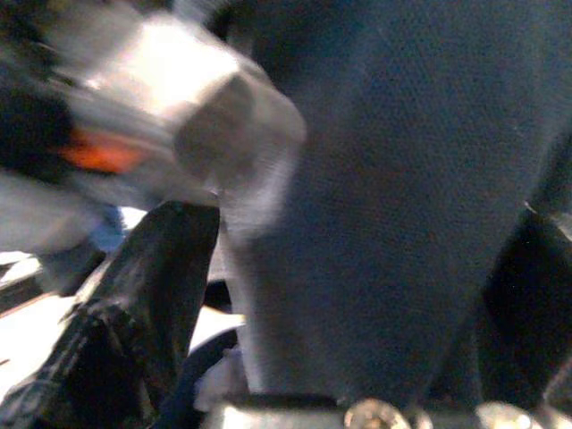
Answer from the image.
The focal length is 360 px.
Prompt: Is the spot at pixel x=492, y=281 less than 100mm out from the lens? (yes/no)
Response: Yes.

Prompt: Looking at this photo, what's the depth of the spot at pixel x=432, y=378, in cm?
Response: 7.6

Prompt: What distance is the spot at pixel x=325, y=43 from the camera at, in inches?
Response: 2.8

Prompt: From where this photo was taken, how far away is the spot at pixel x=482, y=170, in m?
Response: 0.067

